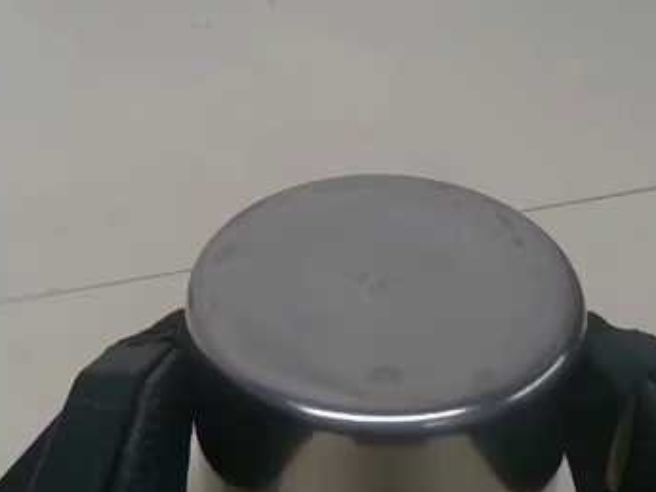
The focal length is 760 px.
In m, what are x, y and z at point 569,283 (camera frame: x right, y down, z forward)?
(0.029, 0.005, 0.092)

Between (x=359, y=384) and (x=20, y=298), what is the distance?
0.157 meters

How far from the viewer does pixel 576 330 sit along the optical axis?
3.33 inches

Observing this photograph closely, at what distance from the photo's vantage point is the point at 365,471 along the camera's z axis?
7.6 cm

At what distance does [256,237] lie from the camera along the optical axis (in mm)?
100

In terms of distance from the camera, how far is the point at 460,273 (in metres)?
0.093

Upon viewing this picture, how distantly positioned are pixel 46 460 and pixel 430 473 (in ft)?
0.122

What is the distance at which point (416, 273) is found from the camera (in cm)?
9.3

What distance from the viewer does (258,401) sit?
0.076m

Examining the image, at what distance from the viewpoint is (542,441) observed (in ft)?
0.271

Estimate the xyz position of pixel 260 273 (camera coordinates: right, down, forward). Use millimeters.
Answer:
(-8, 3, 93)

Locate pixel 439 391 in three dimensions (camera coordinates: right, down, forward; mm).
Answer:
(11, 15, 76)

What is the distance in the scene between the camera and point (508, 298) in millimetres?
88

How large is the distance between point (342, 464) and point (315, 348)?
1.3cm

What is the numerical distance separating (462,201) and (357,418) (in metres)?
0.044

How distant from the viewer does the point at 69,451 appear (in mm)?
67
